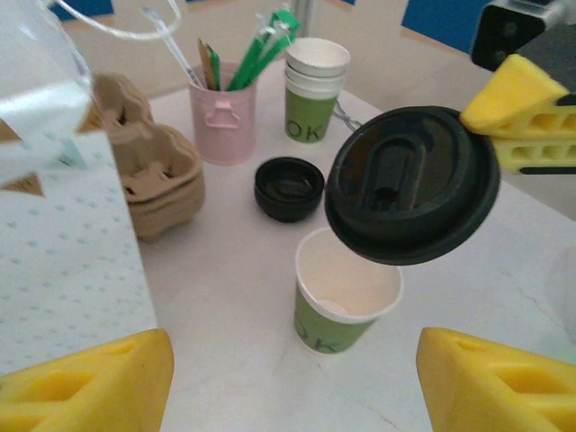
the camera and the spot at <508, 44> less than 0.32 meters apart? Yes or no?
yes

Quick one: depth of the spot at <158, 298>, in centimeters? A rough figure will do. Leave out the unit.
37

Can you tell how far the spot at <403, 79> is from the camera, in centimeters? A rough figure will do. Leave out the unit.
69

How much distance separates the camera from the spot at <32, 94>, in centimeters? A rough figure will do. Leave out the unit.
13

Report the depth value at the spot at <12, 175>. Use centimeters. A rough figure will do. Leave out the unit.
14

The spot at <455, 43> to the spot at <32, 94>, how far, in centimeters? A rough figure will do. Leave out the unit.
65

